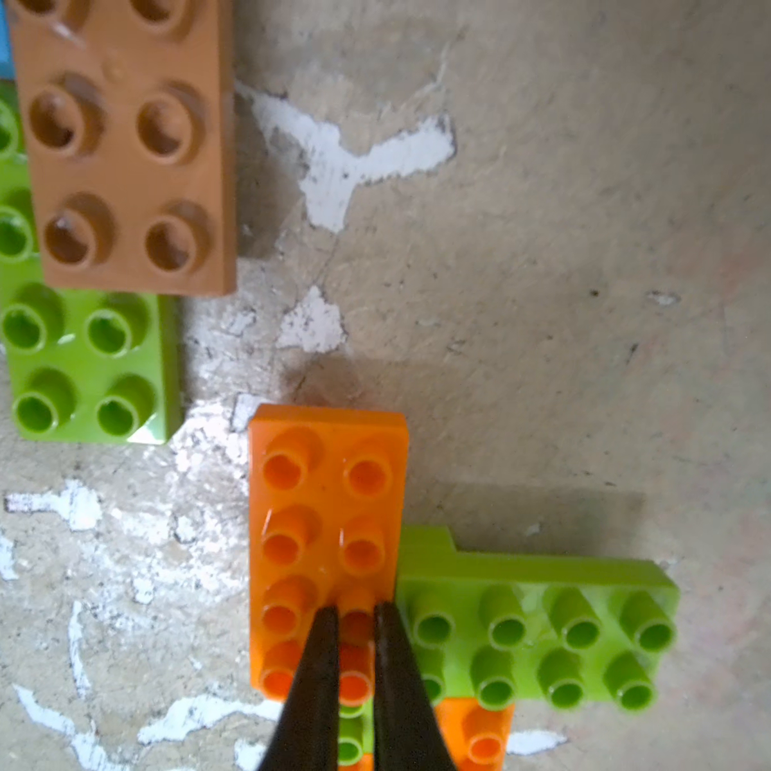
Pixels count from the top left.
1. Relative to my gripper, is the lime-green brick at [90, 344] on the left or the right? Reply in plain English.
Left.
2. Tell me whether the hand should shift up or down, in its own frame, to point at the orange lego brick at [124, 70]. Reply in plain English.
To aim directly at the orange lego brick at [124, 70], the end effector must shift, in its own frame, up.
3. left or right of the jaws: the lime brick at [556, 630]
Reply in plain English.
Hmm, right.
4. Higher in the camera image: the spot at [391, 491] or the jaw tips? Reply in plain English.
In the camera image, the spot at [391, 491] appears higher than the jaw tips.
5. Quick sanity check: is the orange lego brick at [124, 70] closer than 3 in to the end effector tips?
no
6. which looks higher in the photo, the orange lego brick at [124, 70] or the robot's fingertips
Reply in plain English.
The orange lego brick at [124, 70] is higher in the photo.
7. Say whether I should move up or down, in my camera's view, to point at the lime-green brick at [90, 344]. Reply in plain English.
Head up to aim at the lime-green brick at [90, 344].
